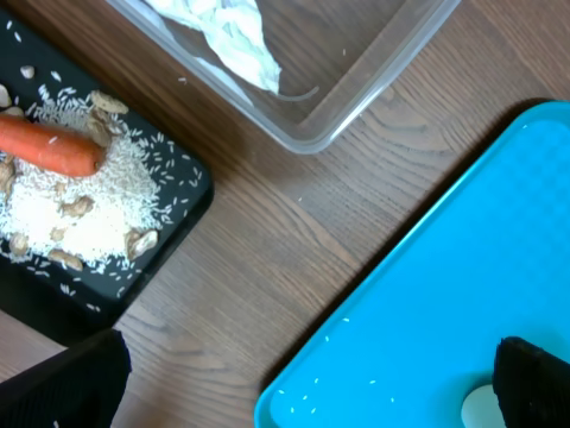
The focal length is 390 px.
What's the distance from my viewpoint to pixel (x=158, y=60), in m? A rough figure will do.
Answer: Somewhere near 0.30 meters.
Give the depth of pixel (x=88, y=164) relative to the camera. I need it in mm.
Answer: That's 288 millimeters.
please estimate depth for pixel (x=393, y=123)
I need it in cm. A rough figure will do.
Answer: I'd estimate 31 centimeters.
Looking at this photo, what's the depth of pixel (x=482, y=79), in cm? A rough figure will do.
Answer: Pixel (x=482, y=79) sits about 30 centimeters away.
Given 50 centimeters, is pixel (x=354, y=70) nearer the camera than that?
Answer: Yep.
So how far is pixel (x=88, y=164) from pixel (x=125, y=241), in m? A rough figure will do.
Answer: That's roughly 0.07 meters.
